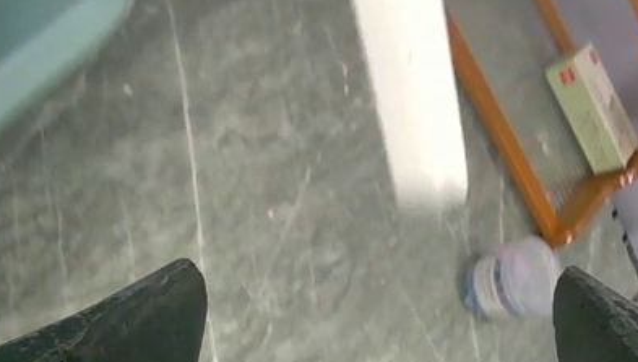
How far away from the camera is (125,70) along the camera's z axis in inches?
15.74

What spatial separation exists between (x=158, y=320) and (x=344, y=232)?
34.3 cm

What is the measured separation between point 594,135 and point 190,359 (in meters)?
0.560

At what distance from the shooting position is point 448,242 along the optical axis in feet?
1.725

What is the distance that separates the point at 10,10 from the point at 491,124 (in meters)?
0.382

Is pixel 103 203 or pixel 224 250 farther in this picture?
pixel 224 250

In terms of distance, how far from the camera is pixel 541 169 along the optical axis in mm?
603

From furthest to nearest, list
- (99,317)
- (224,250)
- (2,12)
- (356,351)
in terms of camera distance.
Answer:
(356,351) → (224,250) → (2,12) → (99,317)

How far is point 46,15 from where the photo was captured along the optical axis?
0.903ft

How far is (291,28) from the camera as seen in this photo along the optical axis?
0.483 meters

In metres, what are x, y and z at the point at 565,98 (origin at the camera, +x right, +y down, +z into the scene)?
(0.229, -0.077, 0.628)

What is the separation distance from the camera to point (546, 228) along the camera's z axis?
0.579 m

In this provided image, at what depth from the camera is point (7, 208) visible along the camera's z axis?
34.4cm

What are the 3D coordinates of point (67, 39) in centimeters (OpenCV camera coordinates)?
(-7.6, -4.3, 22.5)

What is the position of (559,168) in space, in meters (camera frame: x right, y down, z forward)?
(0.221, -0.012, 0.622)

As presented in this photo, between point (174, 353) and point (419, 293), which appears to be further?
point (419, 293)

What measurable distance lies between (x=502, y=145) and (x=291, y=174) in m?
0.208

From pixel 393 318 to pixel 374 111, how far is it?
15.1 cm

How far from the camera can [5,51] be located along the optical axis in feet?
0.994

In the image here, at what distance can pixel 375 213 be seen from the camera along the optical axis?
488 mm

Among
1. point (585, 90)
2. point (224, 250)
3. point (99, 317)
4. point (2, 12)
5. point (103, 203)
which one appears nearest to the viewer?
point (99, 317)

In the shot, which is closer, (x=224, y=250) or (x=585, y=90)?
(x=224, y=250)

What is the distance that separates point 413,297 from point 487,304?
0.059 meters
